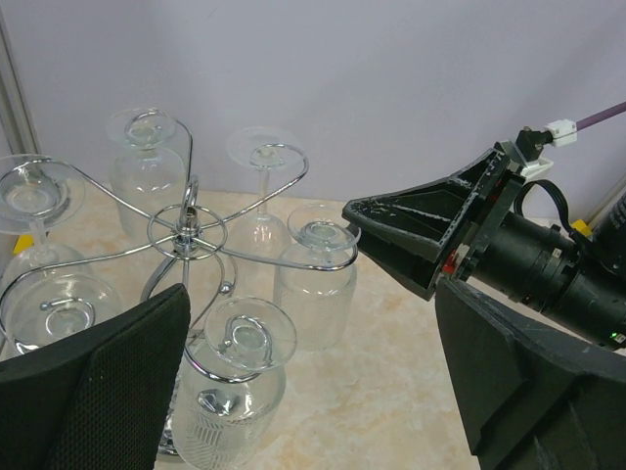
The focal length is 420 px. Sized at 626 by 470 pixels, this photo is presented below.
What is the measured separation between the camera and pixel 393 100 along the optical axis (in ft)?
2.41

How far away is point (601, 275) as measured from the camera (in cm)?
27.2

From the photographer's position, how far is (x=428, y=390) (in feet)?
2.05

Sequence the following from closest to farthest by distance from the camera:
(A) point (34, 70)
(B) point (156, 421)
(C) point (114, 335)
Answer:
(C) point (114, 335) → (B) point (156, 421) → (A) point (34, 70)

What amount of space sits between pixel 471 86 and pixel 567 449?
762 millimetres

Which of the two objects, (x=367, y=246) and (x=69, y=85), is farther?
(x=69, y=85)

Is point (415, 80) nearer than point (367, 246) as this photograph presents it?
No

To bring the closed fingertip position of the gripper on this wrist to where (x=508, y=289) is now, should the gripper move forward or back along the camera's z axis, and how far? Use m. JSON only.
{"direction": "forward", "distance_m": 0.143}

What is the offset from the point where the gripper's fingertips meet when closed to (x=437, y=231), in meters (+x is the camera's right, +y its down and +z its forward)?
(0.087, -0.022, 0.150)

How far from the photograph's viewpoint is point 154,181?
36.4 centimetres

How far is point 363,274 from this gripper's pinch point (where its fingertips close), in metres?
0.62

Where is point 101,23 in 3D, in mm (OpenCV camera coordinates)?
(-294, -292, 584)

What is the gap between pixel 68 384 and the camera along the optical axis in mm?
75

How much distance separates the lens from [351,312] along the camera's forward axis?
69.3 cm

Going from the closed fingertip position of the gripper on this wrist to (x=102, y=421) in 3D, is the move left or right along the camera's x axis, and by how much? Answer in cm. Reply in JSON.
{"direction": "left", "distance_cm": 4.5}

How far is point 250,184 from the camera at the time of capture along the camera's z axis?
82.5 centimetres

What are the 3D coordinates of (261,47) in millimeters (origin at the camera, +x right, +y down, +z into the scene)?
(-77, -284, 639)

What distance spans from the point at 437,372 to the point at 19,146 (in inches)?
29.58

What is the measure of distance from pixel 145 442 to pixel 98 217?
691 mm

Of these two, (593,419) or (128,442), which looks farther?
(128,442)

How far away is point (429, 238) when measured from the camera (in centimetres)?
28.9

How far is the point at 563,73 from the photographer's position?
29.08 inches

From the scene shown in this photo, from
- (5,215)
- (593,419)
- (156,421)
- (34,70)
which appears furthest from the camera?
(34,70)

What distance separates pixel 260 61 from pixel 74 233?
1.331 feet

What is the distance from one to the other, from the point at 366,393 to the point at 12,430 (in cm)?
58.8

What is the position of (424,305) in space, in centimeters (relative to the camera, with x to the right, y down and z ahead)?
(19.7, 12.3, 73.8)
